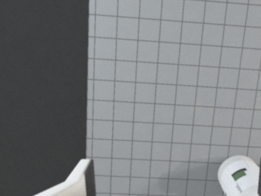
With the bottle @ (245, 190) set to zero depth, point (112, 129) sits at 7.2 centimetres.
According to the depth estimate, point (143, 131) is 35.5 centimetres from the camera.
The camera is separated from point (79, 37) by 99.4 centimetres.
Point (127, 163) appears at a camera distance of 36.7 centimetres.
